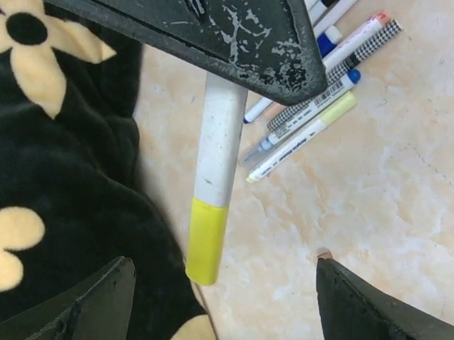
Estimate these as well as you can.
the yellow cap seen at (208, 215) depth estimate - 5.0 inches.
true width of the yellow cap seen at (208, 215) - 0.5 inches.
